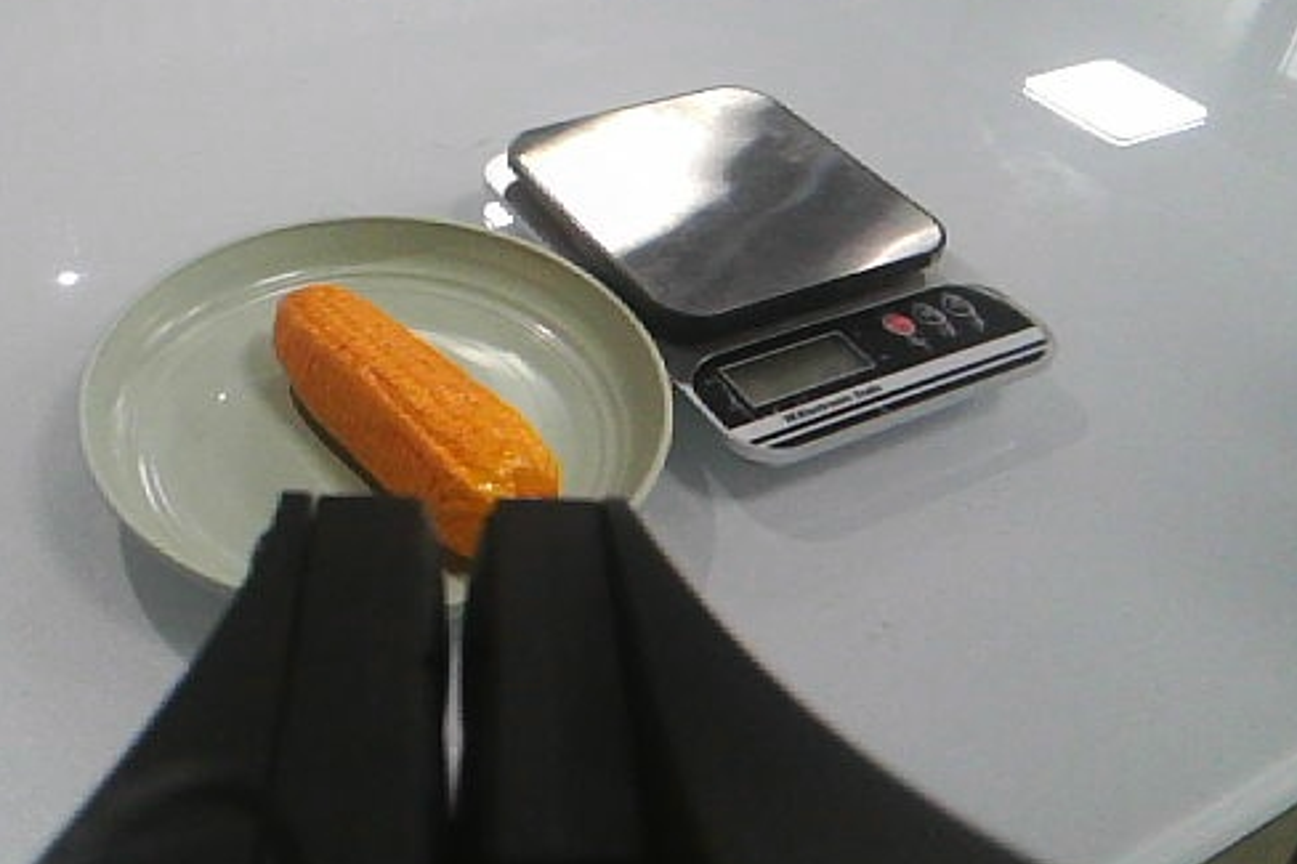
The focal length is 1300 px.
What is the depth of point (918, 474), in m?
0.46
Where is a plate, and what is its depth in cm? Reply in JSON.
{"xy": [195, 434], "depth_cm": 44.1}
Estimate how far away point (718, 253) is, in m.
0.49
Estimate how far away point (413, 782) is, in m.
0.08
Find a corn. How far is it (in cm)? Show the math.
Location: (437, 437)
Opposite edges: (359, 464), (450, 361)
Span in pixels = √((450 − 359)² + (464 − 361)²) = 137 px
Real span ≈ 4.4 cm
Distance from the camera = focal length × real span / span in pixels = 1300 × 4.4 / 137 = 41.8 cm
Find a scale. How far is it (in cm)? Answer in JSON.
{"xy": [772, 264], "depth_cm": 49.1}
